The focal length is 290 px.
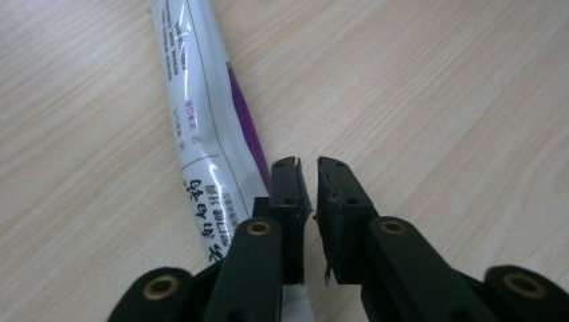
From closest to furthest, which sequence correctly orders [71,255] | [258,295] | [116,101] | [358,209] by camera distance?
[258,295], [358,209], [71,255], [116,101]

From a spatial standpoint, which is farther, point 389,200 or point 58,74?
point 58,74

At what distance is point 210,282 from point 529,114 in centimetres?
16.0

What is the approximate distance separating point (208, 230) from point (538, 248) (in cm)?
13.0

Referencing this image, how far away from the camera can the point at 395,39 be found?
15.8cm

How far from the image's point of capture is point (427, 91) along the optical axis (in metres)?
0.15

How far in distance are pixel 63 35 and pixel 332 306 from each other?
0.686 feet

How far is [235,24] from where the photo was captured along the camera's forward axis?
169 millimetres

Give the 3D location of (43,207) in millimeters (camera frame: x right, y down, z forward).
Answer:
(-112, 22, 135)

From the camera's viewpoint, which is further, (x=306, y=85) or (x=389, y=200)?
(x=306, y=85)

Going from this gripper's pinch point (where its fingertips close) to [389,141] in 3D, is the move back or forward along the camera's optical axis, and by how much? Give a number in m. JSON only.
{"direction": "forward", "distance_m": 0.023}

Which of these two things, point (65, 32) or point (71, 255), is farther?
point (65, 32)

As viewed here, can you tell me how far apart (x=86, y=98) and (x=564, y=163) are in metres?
0.23

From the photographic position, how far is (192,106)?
0.396 feet

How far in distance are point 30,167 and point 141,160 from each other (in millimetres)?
56

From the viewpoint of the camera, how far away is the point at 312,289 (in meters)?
0.12

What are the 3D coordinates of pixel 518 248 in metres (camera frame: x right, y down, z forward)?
(0.095, 0.036, 0.117)

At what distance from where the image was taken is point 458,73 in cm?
14.9

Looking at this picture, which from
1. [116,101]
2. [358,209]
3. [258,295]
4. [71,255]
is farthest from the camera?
[116,101]

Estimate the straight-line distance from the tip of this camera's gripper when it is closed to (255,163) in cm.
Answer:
2.2

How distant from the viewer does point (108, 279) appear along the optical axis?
0.399ft

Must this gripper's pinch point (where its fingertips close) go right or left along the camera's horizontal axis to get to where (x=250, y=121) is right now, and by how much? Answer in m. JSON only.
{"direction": "left", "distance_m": 0.025}

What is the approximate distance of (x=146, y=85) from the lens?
0.16 meters

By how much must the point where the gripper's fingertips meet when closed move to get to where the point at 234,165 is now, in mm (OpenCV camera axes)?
(-30, -6, 4)

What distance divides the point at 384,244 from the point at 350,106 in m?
0.09

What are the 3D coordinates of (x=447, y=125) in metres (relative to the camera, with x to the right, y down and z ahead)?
(0.078, -0.017, 0.138)

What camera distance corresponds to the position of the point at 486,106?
0.462ft
